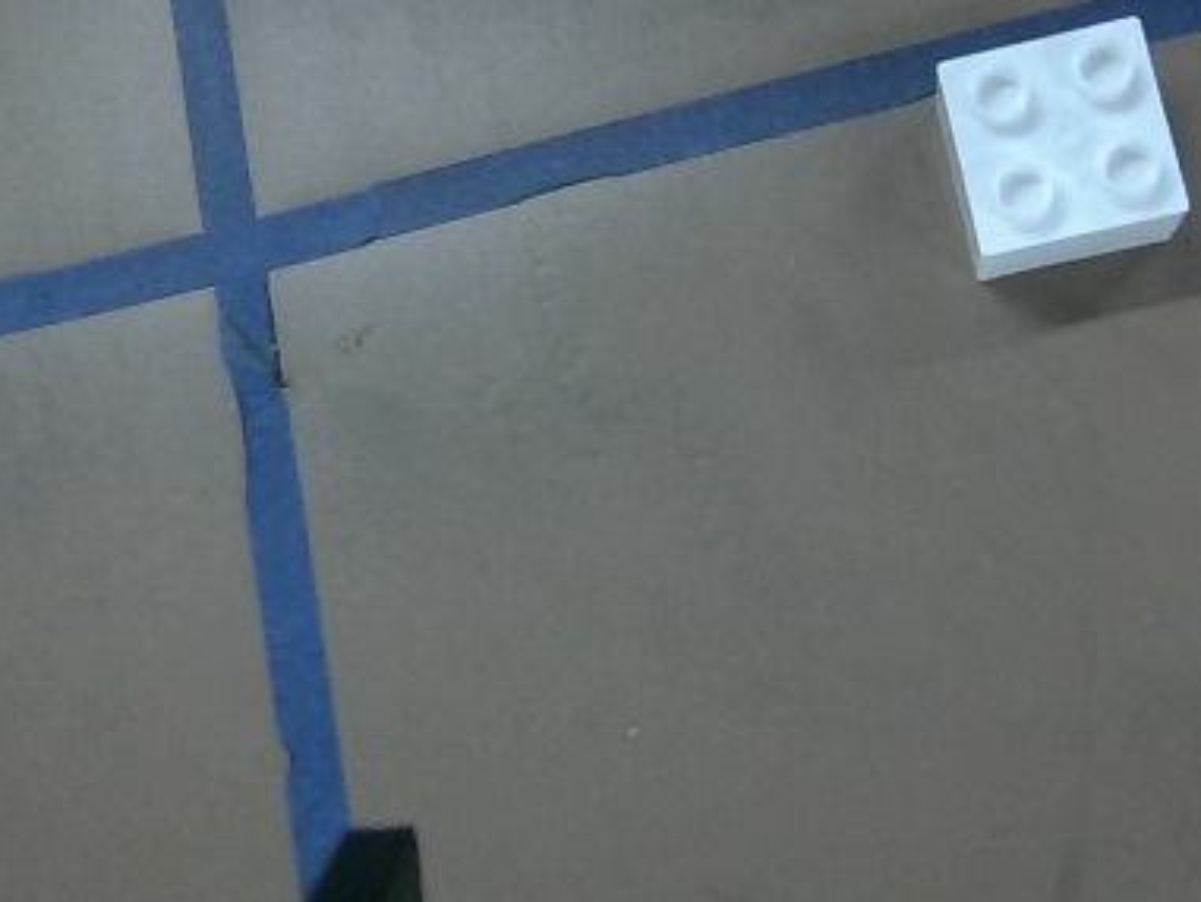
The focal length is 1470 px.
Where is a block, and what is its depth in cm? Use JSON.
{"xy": [1063, 152], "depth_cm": 22.3}
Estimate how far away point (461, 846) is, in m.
0.234
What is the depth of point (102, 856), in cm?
24.0
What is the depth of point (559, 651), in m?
0.237
